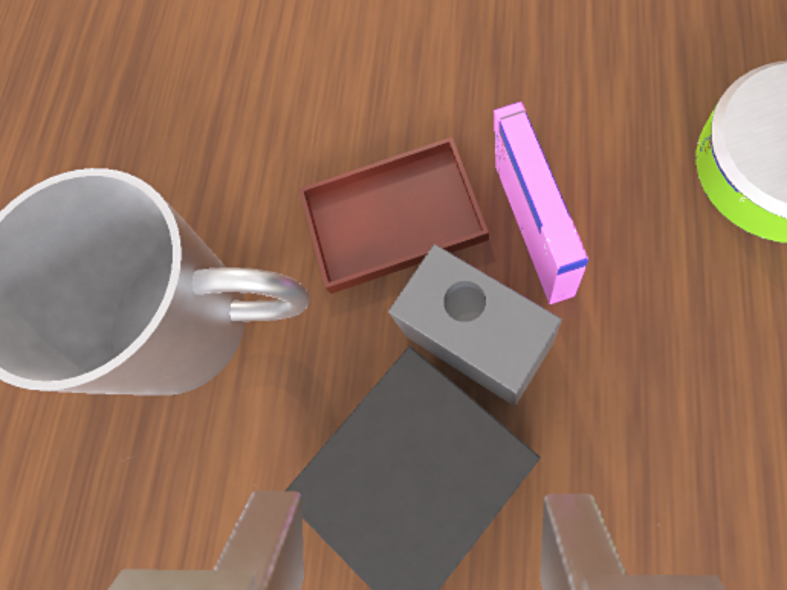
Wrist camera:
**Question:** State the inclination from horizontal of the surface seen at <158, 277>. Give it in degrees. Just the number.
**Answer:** 0

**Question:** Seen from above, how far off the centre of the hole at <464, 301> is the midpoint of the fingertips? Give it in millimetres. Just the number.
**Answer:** 80

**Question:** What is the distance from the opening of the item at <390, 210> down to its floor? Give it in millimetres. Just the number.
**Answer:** 9

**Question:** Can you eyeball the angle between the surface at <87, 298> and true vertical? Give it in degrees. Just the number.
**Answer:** 6

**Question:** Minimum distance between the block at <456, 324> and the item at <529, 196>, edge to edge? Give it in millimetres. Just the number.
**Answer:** 16

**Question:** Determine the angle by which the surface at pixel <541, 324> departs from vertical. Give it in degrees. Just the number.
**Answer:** 90

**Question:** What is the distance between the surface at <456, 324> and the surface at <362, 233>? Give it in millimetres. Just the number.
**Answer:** 95

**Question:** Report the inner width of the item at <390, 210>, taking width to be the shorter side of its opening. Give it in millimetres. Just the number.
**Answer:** 54

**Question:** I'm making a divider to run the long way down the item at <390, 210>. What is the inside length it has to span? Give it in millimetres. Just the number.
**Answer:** 82

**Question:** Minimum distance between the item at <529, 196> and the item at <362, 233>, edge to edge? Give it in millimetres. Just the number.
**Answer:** 17

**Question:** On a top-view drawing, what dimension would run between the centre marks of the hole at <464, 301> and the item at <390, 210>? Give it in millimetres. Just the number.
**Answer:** 72

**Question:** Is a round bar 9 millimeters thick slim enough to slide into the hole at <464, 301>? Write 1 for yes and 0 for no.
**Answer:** 1

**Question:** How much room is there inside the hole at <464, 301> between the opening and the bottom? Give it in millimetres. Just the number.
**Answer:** 9

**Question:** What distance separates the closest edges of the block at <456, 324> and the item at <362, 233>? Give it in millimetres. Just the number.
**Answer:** 12

